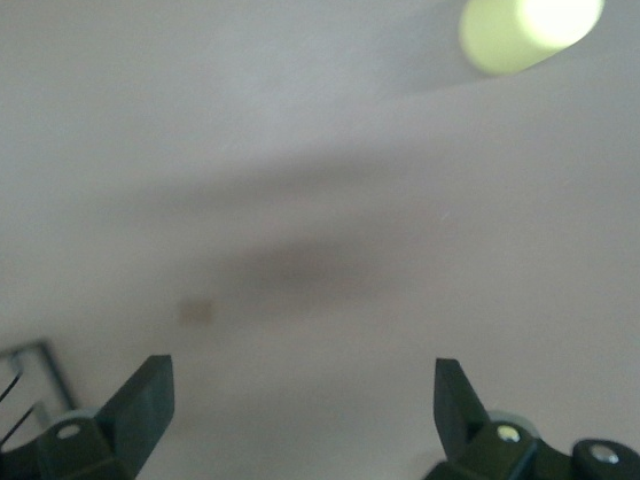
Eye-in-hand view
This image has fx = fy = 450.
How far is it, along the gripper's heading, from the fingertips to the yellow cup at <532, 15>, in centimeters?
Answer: roughly 14.4 centimeters
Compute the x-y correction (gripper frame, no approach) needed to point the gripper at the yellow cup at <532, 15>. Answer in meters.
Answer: right: 0.140 meters and up: 0.169 meters
